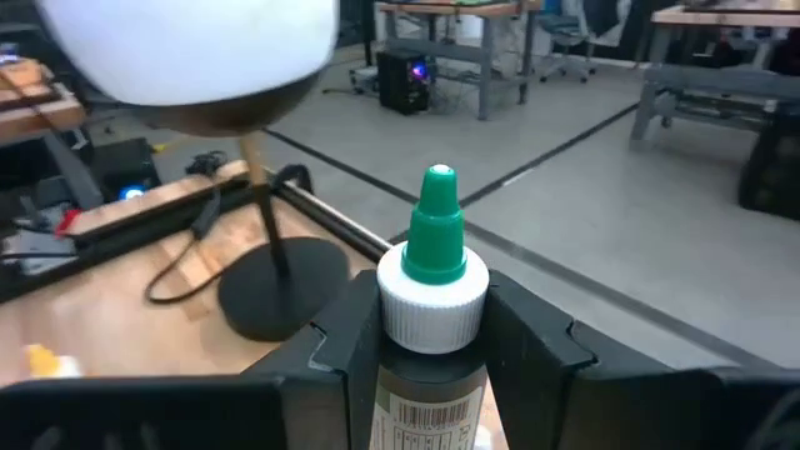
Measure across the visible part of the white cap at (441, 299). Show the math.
Actual size ≈ 2.3 cm
Opposite edges: (381, 295), (482, 303)
Size in the image = sqrt((482 - 381)^2 + (303 - 295)^2) = 101 px
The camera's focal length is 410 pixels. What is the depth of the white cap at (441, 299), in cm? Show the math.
Distance = focal length * actual size / size in the image = 410 * 2.3 / 101 = 9.3 cm
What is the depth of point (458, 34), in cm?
342.7
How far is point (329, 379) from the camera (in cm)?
5.6
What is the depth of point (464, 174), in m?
2.55
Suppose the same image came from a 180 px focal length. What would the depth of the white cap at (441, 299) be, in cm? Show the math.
Distance = focal length * actual size / size in the image = 180 * 2.3 / 101 = 4.1 cm
